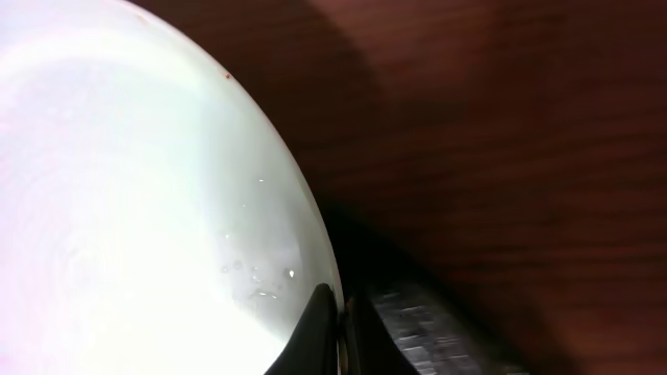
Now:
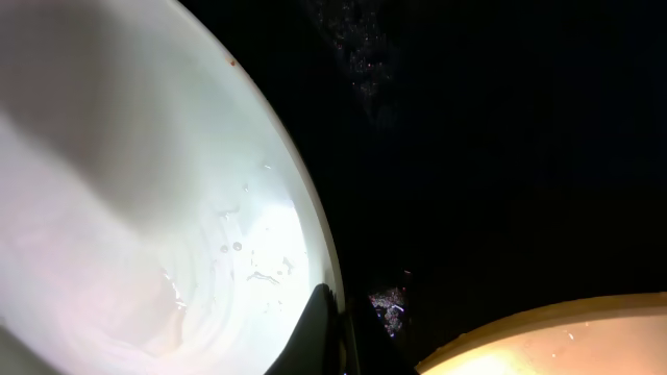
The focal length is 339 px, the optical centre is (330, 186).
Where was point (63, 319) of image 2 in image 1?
out of view
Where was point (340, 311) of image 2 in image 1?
on the gripper
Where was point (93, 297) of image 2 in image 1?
out of view
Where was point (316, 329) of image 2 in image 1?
on the gripper
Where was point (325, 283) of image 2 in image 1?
on the gripper
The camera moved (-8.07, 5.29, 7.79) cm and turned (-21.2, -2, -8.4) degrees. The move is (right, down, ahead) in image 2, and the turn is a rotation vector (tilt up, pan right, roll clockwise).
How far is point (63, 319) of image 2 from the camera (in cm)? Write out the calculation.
Match in image 1: out of view, so can't triangulate
Depth ≈ 13.0 cm
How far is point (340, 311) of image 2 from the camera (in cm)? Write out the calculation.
Match in image 1: it moves with the camera, so can't triangulate
Depth ≈ 8.5 cm
